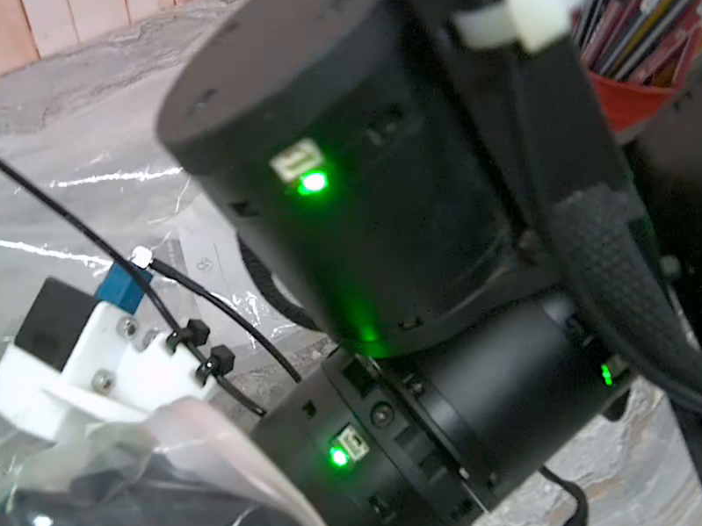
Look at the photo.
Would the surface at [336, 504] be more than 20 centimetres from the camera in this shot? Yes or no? No.
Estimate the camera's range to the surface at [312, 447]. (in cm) 13.0 centimetres.
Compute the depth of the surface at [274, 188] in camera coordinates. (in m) 0.098 metres.
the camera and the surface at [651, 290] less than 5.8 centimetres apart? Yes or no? No.
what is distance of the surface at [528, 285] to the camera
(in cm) 11.7 centimetres.
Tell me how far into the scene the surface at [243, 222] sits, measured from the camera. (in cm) 10.6 centimetres.
